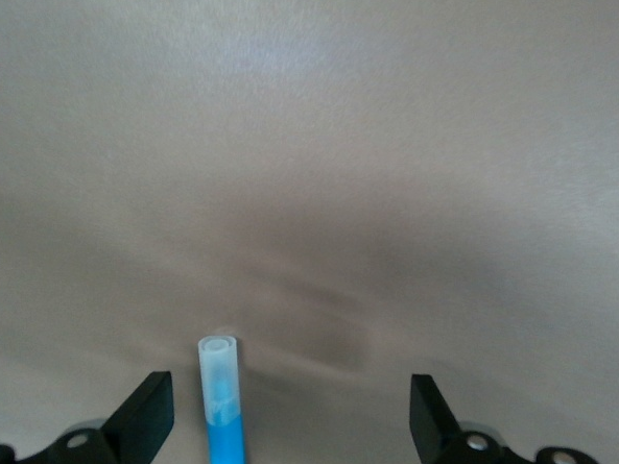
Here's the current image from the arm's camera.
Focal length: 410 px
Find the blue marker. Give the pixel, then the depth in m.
(223, 413), 0.173m
